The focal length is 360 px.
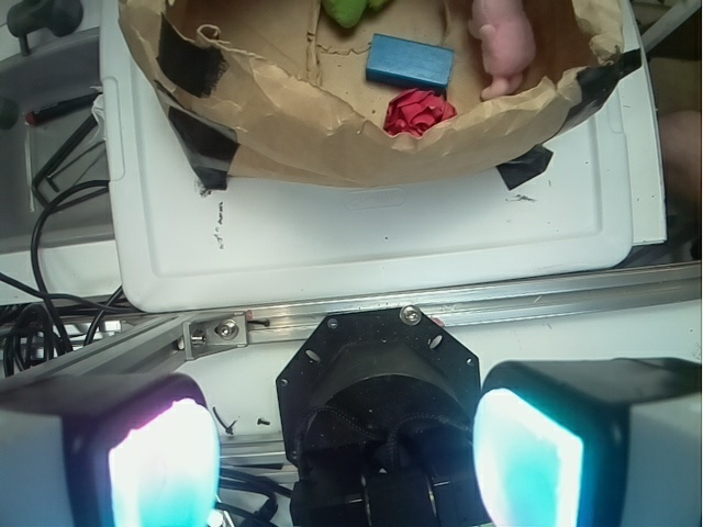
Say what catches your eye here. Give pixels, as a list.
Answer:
- pink bunny (504, 38)

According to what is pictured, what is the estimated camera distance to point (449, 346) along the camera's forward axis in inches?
9.58

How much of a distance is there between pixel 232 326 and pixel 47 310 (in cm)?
18.0

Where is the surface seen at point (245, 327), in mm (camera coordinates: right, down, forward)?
(-68, 45, 277)

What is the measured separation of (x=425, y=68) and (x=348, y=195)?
4.09 inches

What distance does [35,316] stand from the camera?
311mm

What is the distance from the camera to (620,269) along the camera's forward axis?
0.273 m

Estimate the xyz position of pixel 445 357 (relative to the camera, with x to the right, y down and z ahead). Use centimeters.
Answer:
(7.5, 6.0, 24.2)

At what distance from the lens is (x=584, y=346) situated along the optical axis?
281mm

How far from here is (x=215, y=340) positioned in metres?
0.276

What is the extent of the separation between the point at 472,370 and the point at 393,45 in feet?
0.766

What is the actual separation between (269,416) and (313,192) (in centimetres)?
18.3

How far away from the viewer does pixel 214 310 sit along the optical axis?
28.0 cm

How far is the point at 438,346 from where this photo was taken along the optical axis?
9.60 inches

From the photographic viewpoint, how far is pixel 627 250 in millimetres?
267
